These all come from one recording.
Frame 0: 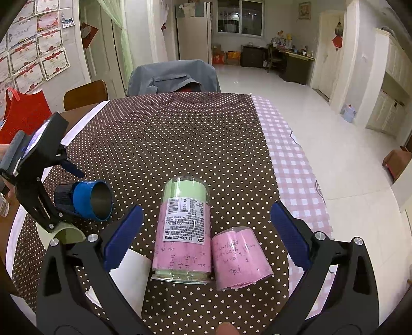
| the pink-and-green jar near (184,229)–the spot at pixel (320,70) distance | 407.0 cm |
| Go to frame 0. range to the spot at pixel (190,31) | 264.9 cm |
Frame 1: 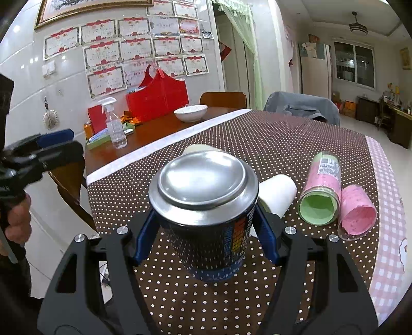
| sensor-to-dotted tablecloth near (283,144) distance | 42.2 cm |
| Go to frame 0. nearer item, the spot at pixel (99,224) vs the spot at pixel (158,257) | The spot at pixel (158,257) |
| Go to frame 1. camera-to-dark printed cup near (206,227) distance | 6.5 cm |
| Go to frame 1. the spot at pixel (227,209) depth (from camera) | 6.9 cm |
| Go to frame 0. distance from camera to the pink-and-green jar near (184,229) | 15.6 cm |
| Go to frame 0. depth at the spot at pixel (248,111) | 45.1 cm |
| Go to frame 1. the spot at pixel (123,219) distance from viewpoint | 24.9 cm |
